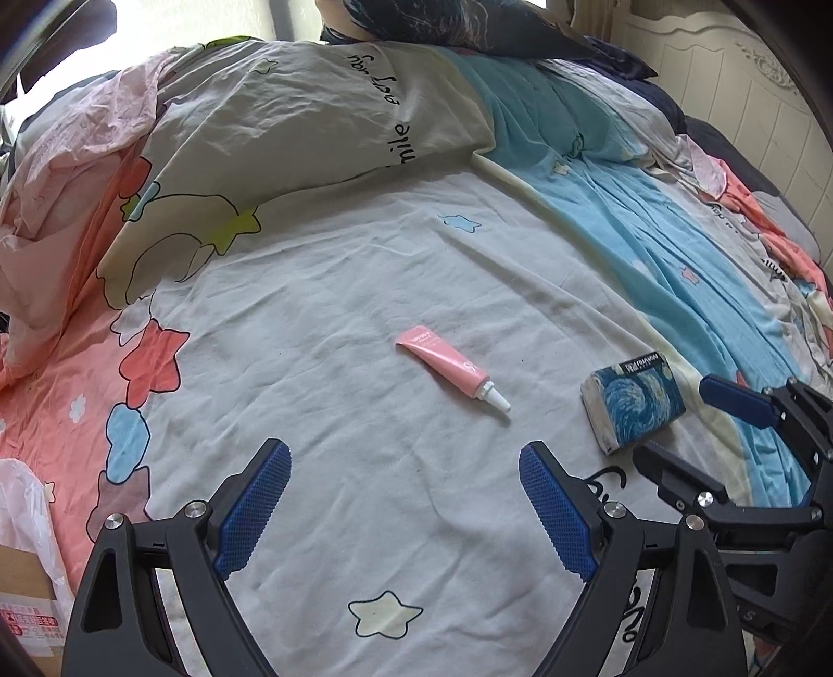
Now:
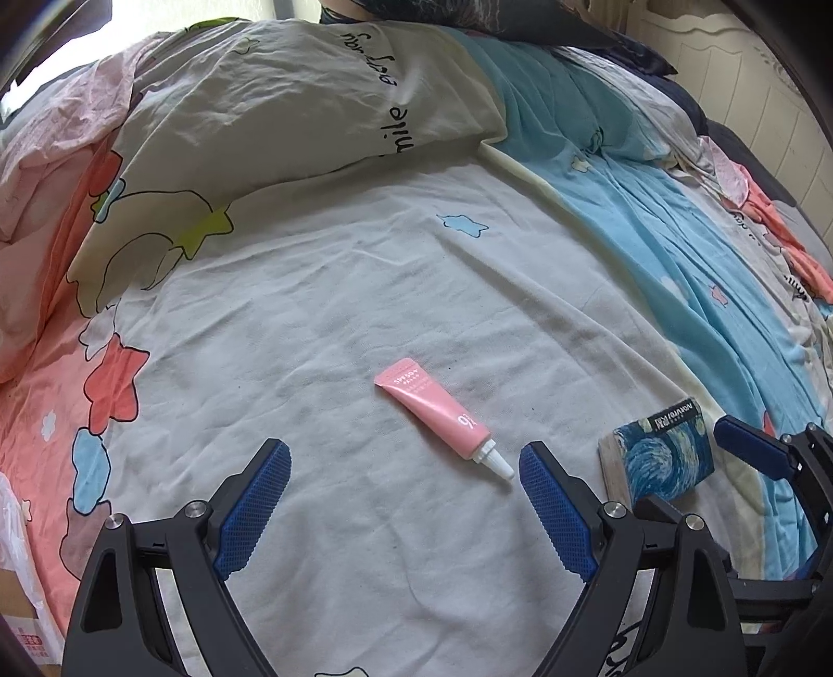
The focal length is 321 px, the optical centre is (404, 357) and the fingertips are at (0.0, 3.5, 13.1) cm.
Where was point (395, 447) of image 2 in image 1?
[415, 391]
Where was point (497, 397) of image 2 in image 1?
[494, 352]
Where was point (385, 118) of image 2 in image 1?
[391, 134]
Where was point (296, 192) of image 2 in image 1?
[316, 197]
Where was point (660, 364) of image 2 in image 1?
[630, 328]
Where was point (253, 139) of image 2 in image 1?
[278, 150]
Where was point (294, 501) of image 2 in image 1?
[331, 440]
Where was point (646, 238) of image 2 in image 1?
[619, 229]
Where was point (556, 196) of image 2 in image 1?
[539, 197]
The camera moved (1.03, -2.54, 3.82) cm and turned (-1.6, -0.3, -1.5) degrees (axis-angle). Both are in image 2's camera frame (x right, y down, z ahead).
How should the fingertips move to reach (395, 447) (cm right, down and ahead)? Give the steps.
Same point in image 1: (415, 391)
Lens distortion: small
With the camera's turn undone = (415, 391) rotated by (1.6, 0.3, 1.5) degrees = (416, 382)
Shift in y = 382 - 447 = -65 px
Pixels from centre = 382 - 357 = 25 px
Depth = (focal length * move down - pixels from centre * move ahead) / shift = (321 * (-2.54) - 25 * 3.82) / (-65) = (-815.34 - 95.5) / (-65) = -910.84 / (-65) = 14.0 cm
Right of the camera = (x - centre x) * depth / focal length = (395 - 404) * 14.0 / 321 = -0.4 cm
Down from the camera = (y - centre y) * depth / focal length = (447 - 357) * 14.0 / 321 = 3.9 cm
From the fingertips = (right, down, depth) - fingertips = (-0.4, 3.9, 14.0) - (0.0, 3.5, 13.1) = (-0.4, 0.4, 0.9) cm
Between the fingers? maybe
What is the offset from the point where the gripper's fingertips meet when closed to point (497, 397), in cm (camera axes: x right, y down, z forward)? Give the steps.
Same point in image 1: (494, 352)
Lens distortion: small
With the camera's turn undone = (494, 352) rotated by (1.6, 0.3, 1.5) degrees = (496, 345)
Shift in y = 345 - 397 = -52 px
Pixels from centre = 345 - 357 = -12 px
Depth = (focal length * move down - pixels from centre * move ahead) / shift = (321 * (-2.54) - (-12) * 3.82) / (-52) = (-815.34 - (-45.84)) / (-52) = -769.5 / (-52) = 14.8 cm
Right of the camera ≈ 4.5 cm
Down from the camera ≈ 1.9 cm
From the fingertips = (right, down, depth) - fingertips = (4.5, 1.9, 14.8) - (0.0, 3.5, 13.1) = (4.5, -1.6, 1.7) cm
Between the fingers? no
